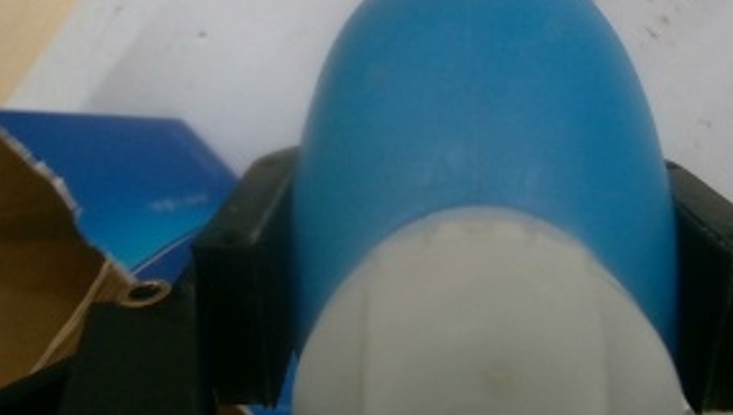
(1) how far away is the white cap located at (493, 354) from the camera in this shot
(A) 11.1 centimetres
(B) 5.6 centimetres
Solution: (B) 5.6 centimetres
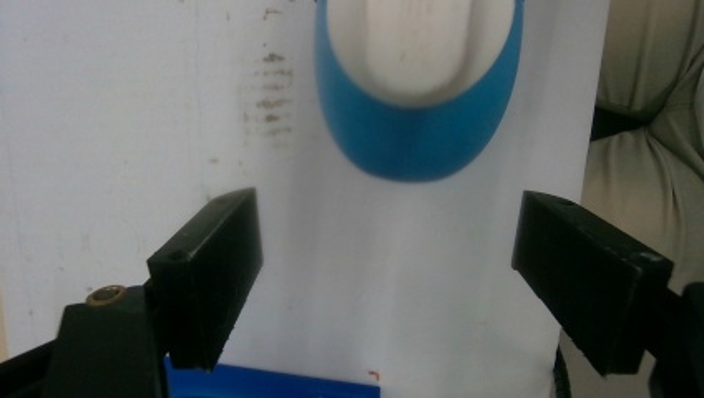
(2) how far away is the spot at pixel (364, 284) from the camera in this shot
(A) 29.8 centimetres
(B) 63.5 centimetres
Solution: (A) 29.8 centimetres
